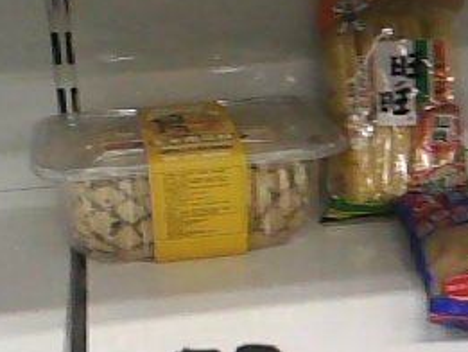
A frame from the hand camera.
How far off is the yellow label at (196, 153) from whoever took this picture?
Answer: roughly 64.9 cm
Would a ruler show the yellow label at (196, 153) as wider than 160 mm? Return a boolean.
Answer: false
